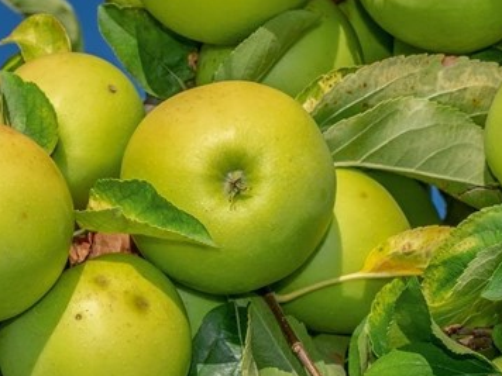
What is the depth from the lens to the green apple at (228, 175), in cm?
48.4
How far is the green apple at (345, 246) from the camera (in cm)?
51.9
